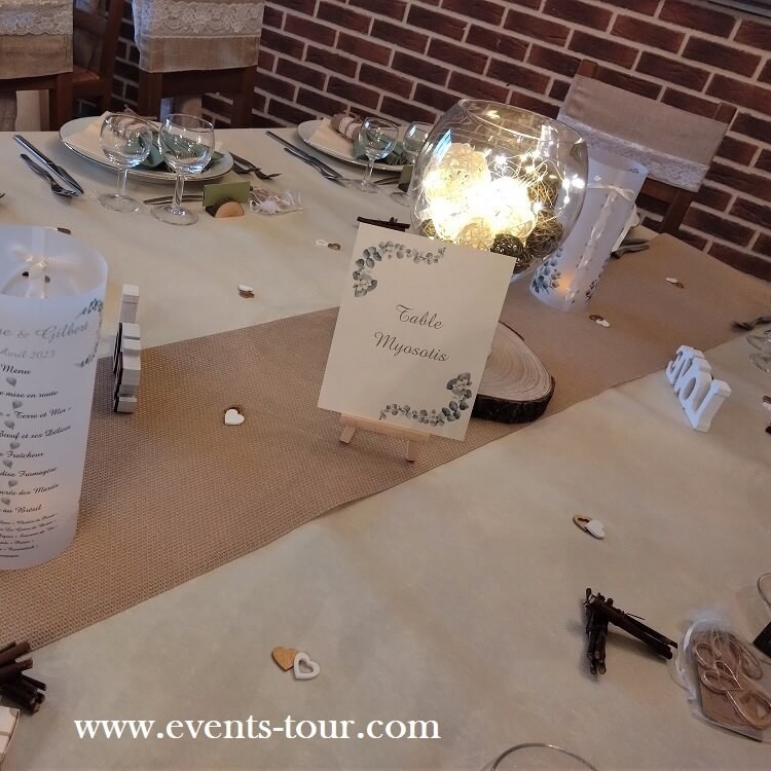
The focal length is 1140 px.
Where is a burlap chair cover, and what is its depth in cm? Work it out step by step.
Location: (645, 131)
Edge pixels: (566, 98), (710, 159)
Size in the image = √((710 - 566)² + (159 - 98)²) = 156 px
Actual size ≈ 34.0 cm
Distance from the camera = focal length × actual size / size in the image = 1140 × 34.0 / 156 = 248.5 cm
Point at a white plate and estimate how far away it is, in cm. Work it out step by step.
Location: (139, 173)
Edge pixels: (59, 136), (219, 177)
Size in the image = √((219 - 59)² + (177 - 136)²) = 165 px
Actual size ≈ 27.9 cm
Distance from the camera = focal length × actual size / size in the image = 1140 × 27.9 / 165 = 192.8 cm
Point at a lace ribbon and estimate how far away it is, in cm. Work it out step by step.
Location: (644, 156)
Edge pixels: (558, 118), (702, 181)
Size in the image = √((702 - 558)² + (181 - 118)²) = 157 px
Actual size ≈ 34.1 cm
Distance from the camera = focal length × actual size / size in the image = 1140 × 34.1 / 157 = 247.6 cm
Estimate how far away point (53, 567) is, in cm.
111.0
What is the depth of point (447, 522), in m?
1.281
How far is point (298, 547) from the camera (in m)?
1.199
